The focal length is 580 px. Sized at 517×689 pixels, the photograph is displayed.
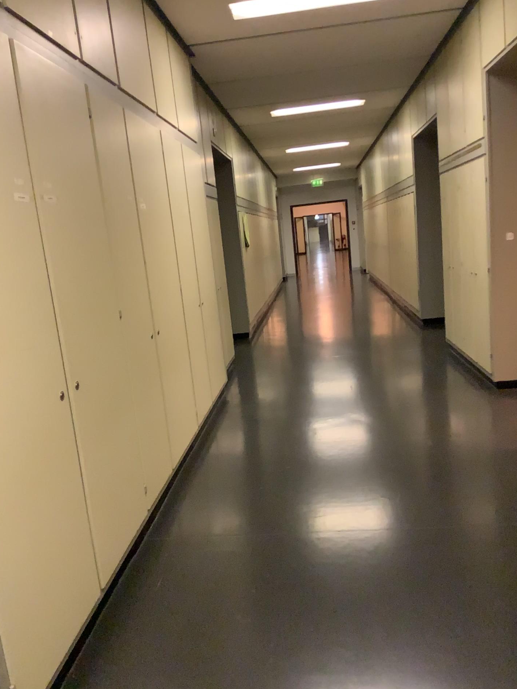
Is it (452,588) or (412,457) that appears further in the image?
(412,457)

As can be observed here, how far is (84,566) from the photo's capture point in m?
2.12

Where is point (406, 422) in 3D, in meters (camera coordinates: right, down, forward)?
(1.05, 0.55, 4.10)

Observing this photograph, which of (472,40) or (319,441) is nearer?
(319,441)

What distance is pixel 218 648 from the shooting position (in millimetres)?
2073

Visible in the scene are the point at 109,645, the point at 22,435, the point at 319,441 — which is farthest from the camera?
the point at 319,441

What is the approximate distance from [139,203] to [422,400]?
105 inches

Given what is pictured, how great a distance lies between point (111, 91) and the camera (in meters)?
2.82

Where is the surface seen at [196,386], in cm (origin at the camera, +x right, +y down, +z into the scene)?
(-45, 31, 424)

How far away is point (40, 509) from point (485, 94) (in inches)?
159

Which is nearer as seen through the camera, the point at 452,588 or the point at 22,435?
the point at 22,435

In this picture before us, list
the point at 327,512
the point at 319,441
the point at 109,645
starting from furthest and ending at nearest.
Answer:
1. the point at 319,441
2. the point at 327,512
3. the point at 109,645

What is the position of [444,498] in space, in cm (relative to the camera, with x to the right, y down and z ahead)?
(95, 78, 296)

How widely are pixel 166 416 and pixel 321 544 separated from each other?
1.18 metres

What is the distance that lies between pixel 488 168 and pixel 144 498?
131 inches

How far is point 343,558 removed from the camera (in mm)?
2528

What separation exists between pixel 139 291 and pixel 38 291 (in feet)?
3.54

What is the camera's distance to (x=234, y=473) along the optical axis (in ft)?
11.6

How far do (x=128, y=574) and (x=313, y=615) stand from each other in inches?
33.9

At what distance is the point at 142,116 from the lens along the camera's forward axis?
3.32 meters

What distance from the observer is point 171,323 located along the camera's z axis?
3547 mm

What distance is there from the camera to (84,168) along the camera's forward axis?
2402 millimetres

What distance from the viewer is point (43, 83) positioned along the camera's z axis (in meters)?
2.09
